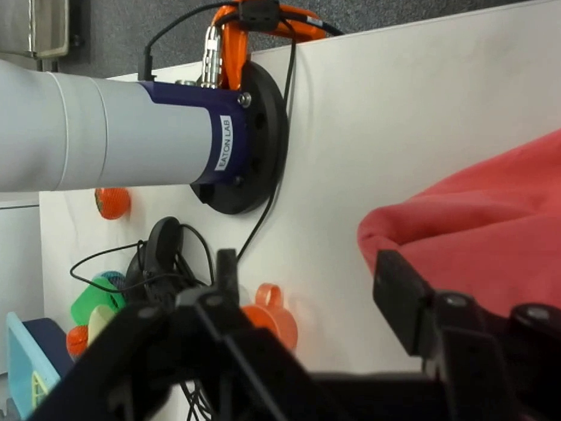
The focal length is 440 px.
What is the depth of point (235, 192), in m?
0.452
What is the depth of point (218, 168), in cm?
42.4
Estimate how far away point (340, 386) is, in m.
0.092
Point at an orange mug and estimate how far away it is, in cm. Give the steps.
Position in the image: (269, 317)
Endpoints: (255, 297), (296, 331)
Apparent size = √((296 - 255)² + (331 - 297)²) = 53 px
Real size ≈ 5.2 cm
Depth = focal length × real size / apparent size = 440 × 5.2 / 53 = 43.2 cm
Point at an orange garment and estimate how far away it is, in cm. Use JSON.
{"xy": [496, 233], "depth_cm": 21.1}
